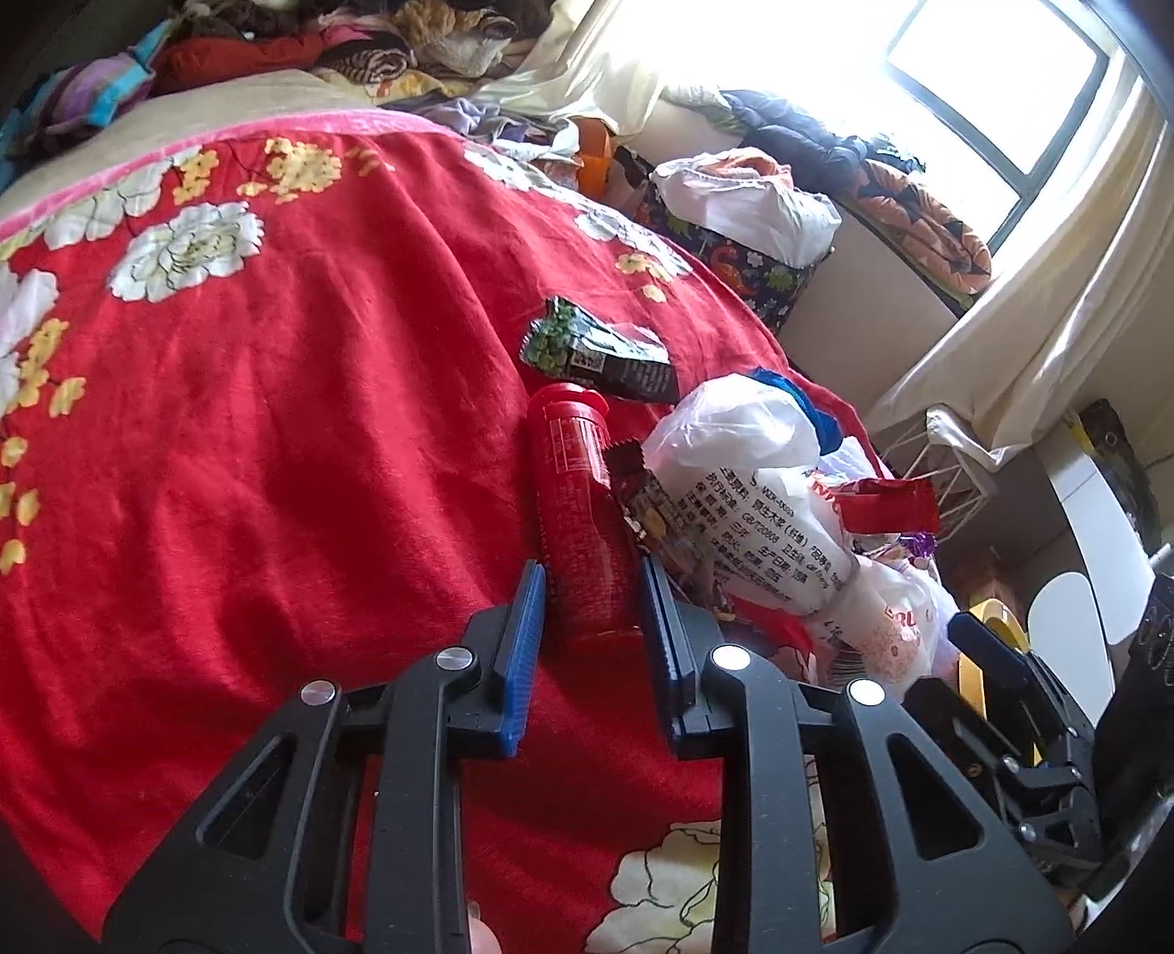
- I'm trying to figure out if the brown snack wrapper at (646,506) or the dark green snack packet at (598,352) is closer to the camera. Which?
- the brown snack wrapper
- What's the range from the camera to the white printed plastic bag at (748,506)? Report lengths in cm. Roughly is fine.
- 12 cm
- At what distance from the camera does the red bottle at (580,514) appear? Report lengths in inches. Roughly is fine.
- 5 in
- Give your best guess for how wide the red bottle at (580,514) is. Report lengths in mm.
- 26 mm
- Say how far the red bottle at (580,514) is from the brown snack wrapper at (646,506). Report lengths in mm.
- 19 mm
